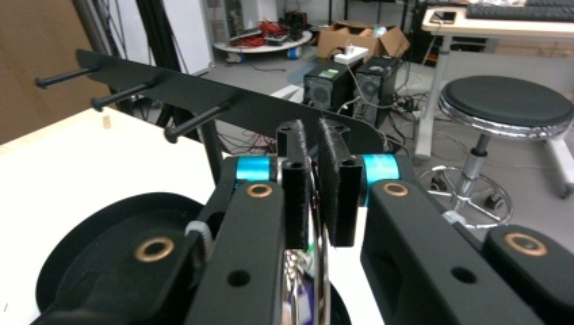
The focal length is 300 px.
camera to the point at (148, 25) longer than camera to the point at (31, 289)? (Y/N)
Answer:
Y.
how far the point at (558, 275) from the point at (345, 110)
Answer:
157.1 centimetres.
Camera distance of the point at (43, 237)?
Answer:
33.2 centimetres.
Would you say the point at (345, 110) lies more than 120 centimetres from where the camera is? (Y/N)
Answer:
Y.
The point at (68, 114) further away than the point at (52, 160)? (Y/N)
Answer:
Y.
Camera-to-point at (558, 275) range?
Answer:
5.0 centimetres.
